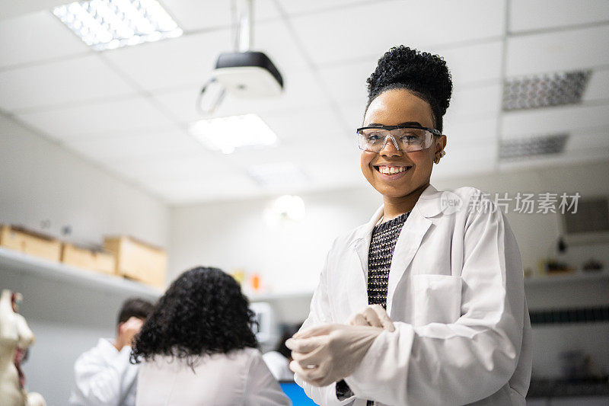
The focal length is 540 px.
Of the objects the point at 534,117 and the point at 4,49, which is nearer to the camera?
the point at 4,49

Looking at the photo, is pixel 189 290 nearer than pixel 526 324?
No

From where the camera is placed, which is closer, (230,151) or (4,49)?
(4,49)

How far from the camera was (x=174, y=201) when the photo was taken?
5.93 meters

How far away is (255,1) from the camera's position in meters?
2.77

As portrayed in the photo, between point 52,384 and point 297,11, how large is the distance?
10.2ft

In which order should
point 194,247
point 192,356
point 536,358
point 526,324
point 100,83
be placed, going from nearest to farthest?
point 526,324
point 192,356
point 100,83
point 536,358
point 194,247

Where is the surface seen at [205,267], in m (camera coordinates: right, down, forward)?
(-0.38, 0.25, 2.08)

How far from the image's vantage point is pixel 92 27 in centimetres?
304

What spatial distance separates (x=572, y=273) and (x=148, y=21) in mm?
3808

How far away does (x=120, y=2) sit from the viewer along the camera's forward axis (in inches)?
113

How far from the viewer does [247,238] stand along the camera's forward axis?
5.74 metres

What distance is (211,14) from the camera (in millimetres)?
2877

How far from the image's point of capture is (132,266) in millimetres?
4574

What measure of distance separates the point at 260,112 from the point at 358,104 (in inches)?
27.5

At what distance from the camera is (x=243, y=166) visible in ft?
16.1

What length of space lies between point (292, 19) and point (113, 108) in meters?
1.63

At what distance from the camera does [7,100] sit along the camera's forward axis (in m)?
3.76

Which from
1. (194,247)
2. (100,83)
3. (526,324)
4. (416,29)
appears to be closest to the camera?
(526,324)

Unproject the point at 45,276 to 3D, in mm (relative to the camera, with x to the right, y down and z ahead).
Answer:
(-1867, 526, 3924)

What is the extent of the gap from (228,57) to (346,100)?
1375mm

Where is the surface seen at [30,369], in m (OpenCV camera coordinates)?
(-1.88, 1.14, 3.74)

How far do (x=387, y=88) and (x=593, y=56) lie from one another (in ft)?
9.15
